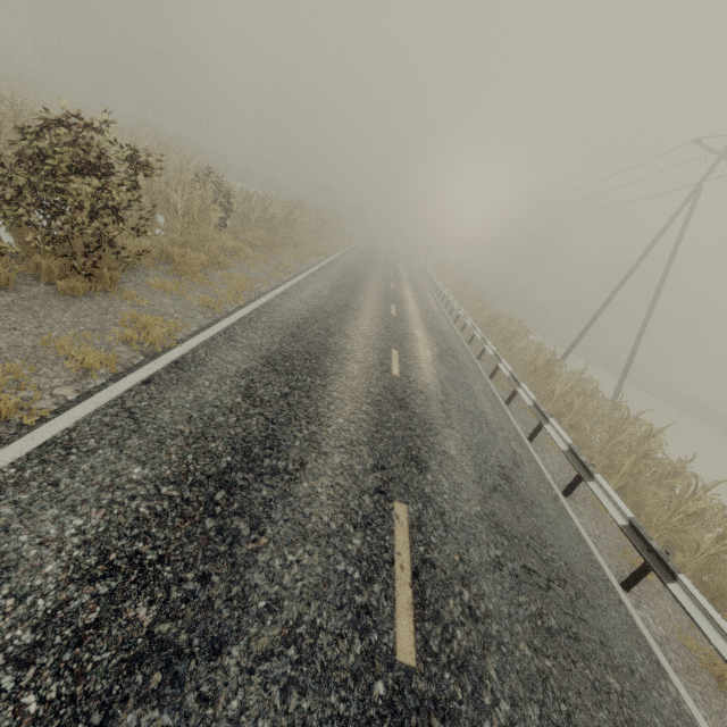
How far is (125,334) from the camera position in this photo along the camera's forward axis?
17.3ft

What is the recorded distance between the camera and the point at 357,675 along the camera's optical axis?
265cm

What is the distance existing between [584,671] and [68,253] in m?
9.79

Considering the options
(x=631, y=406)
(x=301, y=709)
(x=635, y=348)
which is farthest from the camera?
(x=631, y=406)

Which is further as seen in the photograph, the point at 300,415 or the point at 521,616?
the point at 300,415

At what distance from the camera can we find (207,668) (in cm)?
231

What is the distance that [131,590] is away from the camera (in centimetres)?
252

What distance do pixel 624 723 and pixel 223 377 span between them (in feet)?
18.9

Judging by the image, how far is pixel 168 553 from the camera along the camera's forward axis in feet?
9.28

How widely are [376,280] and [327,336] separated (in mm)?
11556

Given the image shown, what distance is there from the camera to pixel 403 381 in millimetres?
8211

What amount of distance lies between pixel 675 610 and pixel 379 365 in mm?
6524

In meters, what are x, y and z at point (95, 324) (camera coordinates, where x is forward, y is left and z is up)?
(5.39, 3.96, 0.58)

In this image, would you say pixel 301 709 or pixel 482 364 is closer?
pixel 301 709

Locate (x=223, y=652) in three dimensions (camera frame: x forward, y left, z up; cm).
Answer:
(242, 93, -192)

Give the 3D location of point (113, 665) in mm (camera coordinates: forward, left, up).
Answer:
(2148, 1480, -1783)

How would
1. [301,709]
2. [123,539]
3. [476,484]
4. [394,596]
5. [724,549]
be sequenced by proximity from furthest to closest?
[724,549] → [476,484] → [394,596] → [123,539] → [301,709]

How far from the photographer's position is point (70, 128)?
5441 millimetres

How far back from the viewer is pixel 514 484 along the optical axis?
6.42 m

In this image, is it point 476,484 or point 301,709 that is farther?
point 476,484
